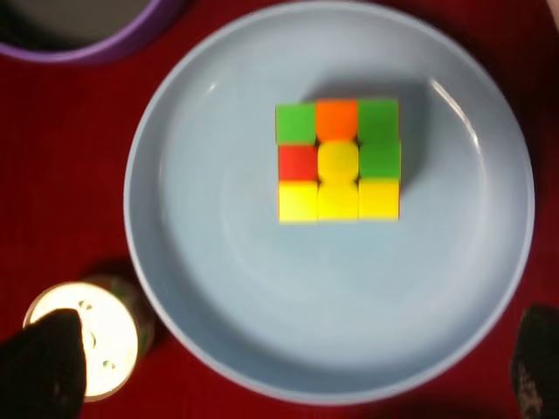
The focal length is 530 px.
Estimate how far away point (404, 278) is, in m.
0.309
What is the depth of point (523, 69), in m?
0.294
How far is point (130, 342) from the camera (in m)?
0.295
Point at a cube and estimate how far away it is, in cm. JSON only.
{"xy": [339, 160], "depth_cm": 24.8}
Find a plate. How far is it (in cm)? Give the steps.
Position in the image: (253, 296)
Edges: (124, 202), (534, 202)
Size in pixels = 534 - 124 = 410 px
True size ≈ 21.9 cm
Depth = focal length × true size / size in pixels = 530 × 21.9 / 410 = 28.3 cm
